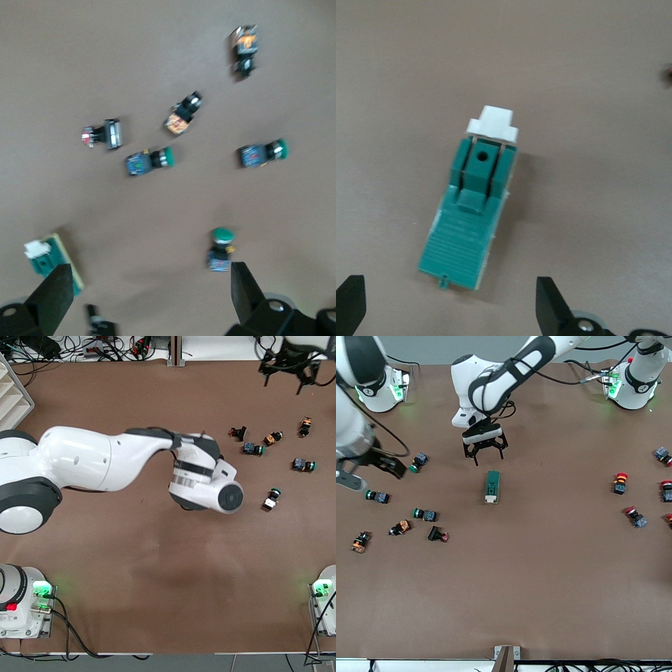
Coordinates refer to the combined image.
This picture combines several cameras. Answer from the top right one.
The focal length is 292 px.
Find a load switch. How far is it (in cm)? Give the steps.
Location: (470, 218)
Edges: (444, 288), (504, 108)
Span in pixels = sqrt((504 - 444)^2 + (288 - 108)^2) = 190 px
Actual span: about 14.0 cm
Distance = focal length * actual span / span in pixels = 292 * 14.0 / 190 = 21.5 cm
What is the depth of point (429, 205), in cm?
25.2
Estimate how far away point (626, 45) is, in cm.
31.5
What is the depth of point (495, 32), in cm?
33.3
